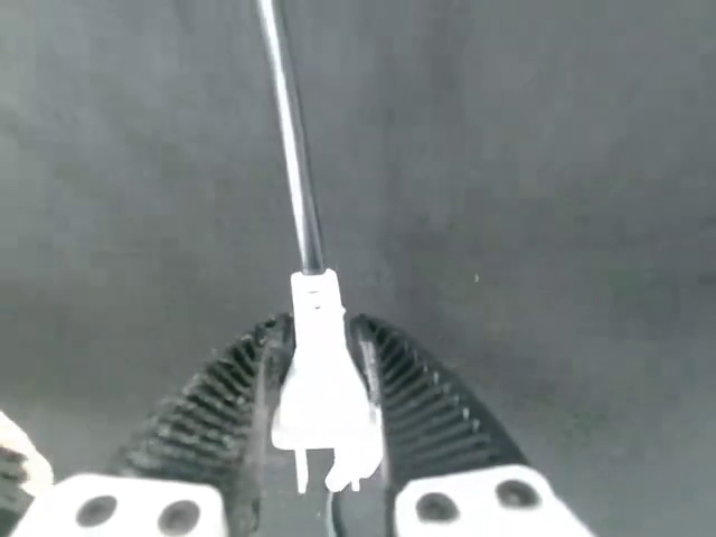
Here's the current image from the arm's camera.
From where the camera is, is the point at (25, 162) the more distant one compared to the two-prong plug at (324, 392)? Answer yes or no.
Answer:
Yes.
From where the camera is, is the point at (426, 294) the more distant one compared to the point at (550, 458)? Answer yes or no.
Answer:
No.
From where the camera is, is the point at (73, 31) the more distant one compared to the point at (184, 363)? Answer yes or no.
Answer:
No.
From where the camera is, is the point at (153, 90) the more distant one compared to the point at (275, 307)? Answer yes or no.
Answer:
No.
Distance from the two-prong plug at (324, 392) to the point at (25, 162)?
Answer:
Around 110 mm.
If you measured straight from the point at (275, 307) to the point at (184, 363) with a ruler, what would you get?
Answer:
Around 44 mm.
